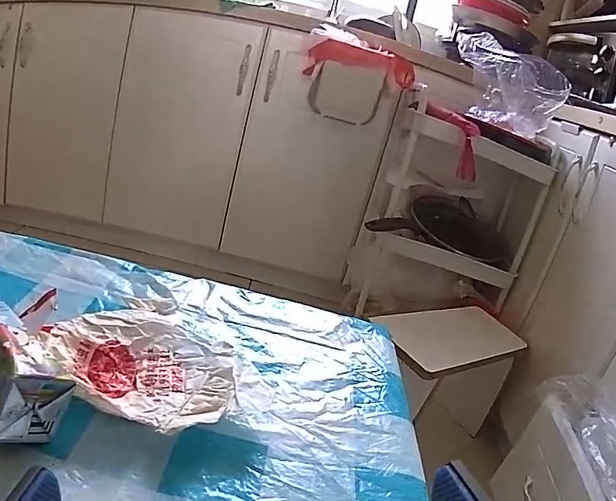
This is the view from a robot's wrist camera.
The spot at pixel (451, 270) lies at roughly 1.116m from the camera.
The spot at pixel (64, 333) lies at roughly 0.284m from the camera.
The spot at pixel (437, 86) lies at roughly 1.184m from the camera.
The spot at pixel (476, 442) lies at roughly 1.009m from the camera.
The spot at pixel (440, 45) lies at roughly 1.530m from the camera.
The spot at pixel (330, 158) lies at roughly 1.279m from the camera.
